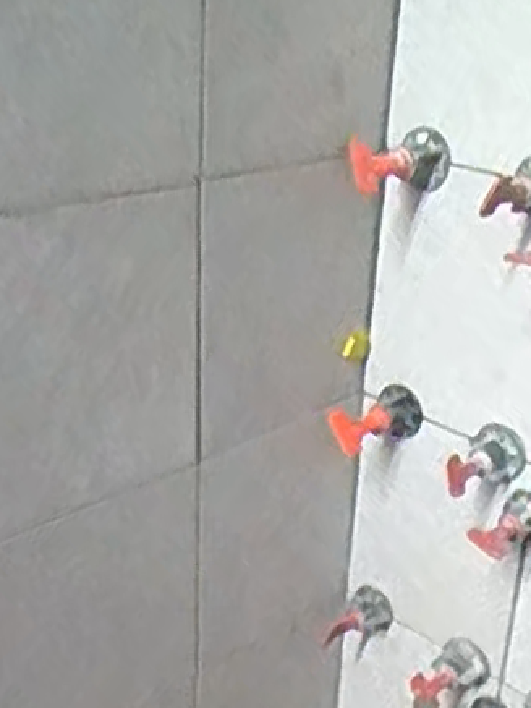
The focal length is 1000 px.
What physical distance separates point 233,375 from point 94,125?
15.8 centimetres

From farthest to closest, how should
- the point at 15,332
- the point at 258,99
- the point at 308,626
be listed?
the point at 308,626 → the point at 258,99 → the point at 15,332

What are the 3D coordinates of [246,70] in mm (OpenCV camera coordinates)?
(-8, -133, 483)

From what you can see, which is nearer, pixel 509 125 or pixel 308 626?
pixel 509 125

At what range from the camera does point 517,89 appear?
0.51m

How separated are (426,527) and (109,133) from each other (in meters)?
0.32

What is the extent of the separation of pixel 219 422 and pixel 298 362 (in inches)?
2.44

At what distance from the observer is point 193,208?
0.48 meters

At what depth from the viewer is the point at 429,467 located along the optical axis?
61.1 cm

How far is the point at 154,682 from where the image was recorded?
1.864 feet

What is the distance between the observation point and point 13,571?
467 mm

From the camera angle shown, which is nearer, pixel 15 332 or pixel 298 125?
pixel 15 332

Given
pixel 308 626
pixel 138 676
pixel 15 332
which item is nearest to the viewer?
pixel 15 332

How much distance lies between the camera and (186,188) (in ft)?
1.56

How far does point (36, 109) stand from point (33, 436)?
14.2 centimetres

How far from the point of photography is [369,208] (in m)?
0.57

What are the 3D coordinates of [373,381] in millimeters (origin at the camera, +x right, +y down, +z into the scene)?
(67, 17, 618)

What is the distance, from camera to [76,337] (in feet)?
1.51

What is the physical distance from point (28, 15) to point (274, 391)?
0.798 ft

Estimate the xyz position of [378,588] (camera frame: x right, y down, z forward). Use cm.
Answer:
(7.5, 15.7, 66.2)

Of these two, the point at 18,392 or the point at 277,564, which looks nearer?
the point at 18,392

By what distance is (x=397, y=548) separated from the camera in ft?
2.13

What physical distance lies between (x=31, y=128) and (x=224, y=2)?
0.11m
